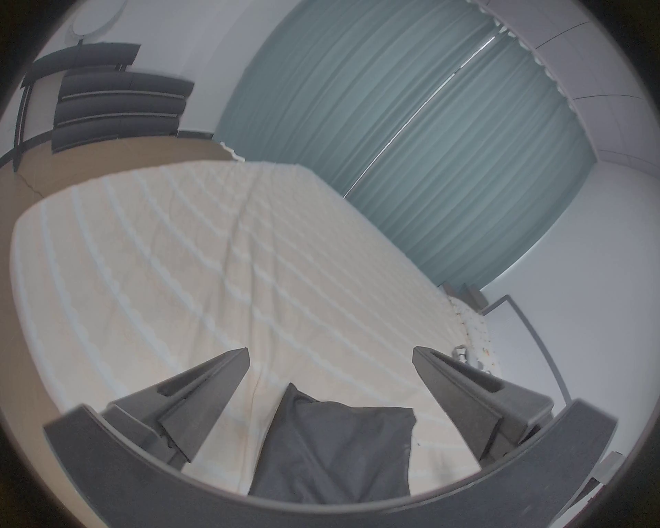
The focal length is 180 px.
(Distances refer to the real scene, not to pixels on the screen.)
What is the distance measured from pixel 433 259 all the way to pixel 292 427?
69.69 inches

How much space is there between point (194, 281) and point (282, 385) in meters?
0.212

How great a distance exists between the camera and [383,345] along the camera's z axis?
44.2cm

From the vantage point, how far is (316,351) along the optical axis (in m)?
0.311

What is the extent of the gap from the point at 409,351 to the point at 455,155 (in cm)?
153.2

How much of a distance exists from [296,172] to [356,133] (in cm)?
69.9

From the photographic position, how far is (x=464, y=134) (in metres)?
1.017

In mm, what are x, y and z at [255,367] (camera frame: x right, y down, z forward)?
(-106, 150, 225)

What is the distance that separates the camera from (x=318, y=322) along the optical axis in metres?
0.362

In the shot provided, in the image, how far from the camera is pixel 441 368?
6.3cm

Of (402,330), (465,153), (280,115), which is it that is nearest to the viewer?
(402,330)

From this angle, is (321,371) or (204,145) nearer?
(321,371)

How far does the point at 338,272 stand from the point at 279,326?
0.943ft

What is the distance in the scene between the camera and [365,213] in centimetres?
156.4

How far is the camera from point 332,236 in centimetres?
69.2

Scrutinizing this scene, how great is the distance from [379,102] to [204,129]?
5.634 feet

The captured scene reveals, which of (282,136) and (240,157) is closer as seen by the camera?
(282,136)

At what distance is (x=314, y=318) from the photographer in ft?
1.188

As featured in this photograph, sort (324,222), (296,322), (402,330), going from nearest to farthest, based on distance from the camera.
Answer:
(296,322), (402,330), (324,222)

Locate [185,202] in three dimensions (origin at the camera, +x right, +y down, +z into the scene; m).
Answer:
(-0.320, -0.136, 0.319)

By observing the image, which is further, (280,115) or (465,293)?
(465,293)

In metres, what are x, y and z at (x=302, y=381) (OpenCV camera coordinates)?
(-0.044, 0.188, 0.254)

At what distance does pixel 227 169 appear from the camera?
519 mm
